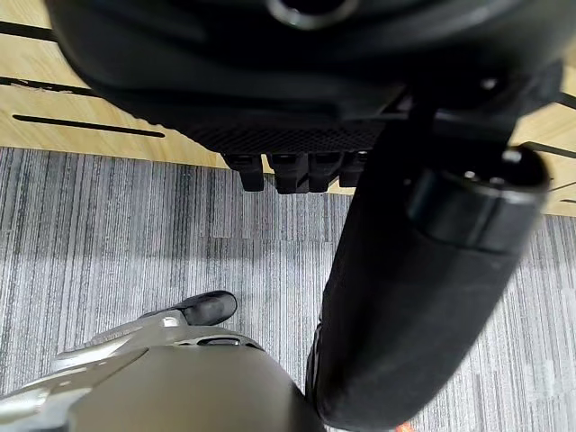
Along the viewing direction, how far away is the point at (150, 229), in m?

approx. 0.588 metres

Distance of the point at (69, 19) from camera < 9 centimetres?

yes

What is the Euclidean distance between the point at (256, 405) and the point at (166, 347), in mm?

approx. 63 millimetres

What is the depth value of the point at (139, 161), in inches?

approx. 23.7 inches

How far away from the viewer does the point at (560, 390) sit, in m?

approx. 0.868 metres

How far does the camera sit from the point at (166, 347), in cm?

approx. 13.6 centimetres

